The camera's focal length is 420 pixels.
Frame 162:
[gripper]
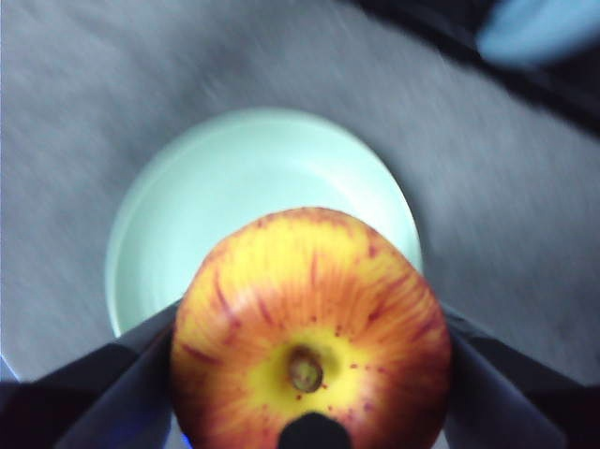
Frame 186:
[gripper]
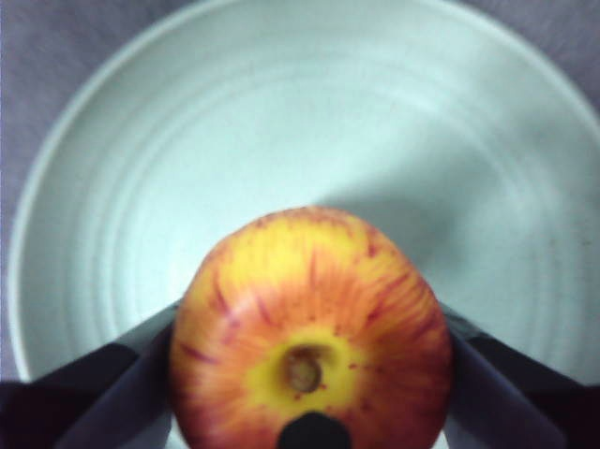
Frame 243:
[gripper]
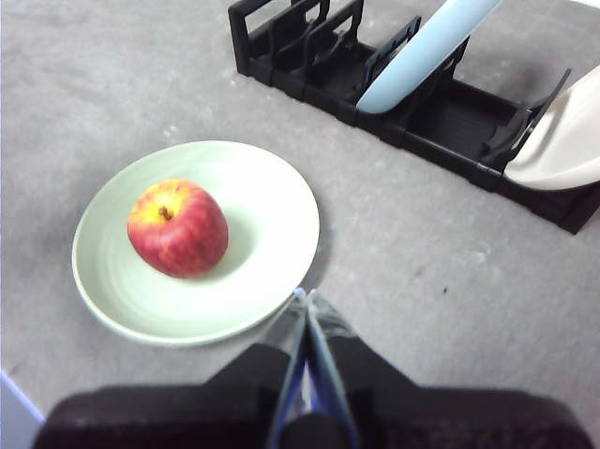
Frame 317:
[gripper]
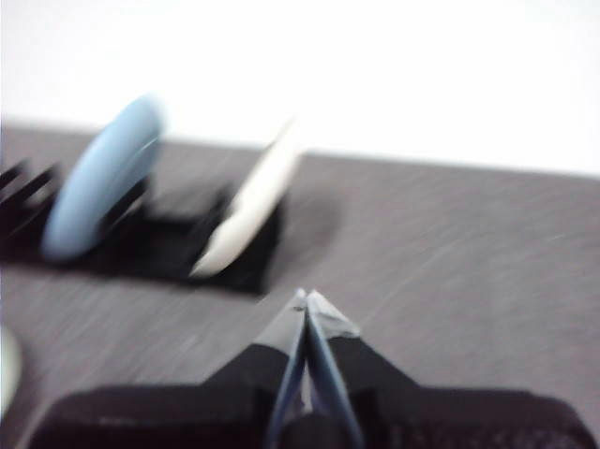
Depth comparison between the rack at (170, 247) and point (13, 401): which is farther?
The rack at (170, 247)
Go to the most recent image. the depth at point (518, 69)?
Roughly 68.4 cm
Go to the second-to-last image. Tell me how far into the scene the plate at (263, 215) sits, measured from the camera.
Roughly 38.9 cm
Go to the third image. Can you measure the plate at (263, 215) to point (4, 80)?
Roughly 37.9 cm
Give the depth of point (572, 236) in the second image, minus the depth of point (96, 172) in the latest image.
-24.5 cm
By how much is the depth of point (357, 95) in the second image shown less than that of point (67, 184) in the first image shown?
18.0 cm
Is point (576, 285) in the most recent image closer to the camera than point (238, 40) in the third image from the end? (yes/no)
No
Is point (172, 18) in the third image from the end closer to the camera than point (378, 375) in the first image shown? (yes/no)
No
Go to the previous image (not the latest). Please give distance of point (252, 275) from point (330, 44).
Roughly 28.5 cm
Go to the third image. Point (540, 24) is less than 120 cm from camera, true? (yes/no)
Yes
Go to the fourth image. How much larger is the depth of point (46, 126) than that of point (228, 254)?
Roughly 43.7 cm
